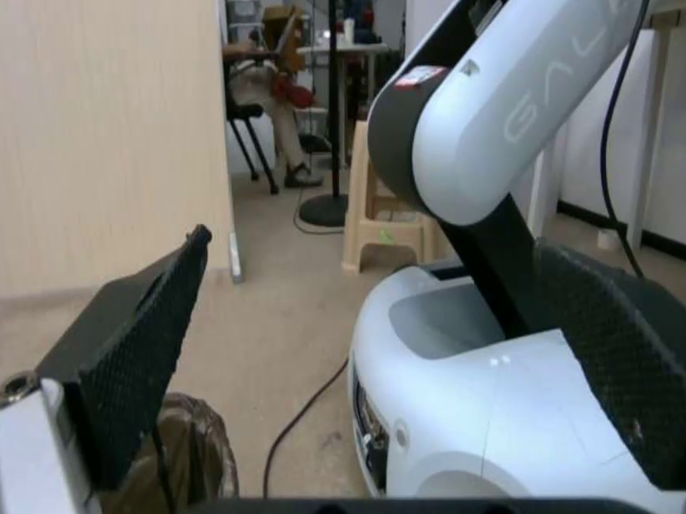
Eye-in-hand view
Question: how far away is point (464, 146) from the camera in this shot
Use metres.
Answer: About 0.40 m.

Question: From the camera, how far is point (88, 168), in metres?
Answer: That's 1.23 m.

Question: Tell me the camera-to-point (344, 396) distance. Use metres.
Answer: About 0.86 m from the camera.

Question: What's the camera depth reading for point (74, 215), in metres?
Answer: 1.25 m or so.

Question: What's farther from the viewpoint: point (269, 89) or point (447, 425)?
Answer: Point (269, 89), I'd say.

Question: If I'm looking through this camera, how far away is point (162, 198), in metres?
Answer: Looks like 1.32 m.

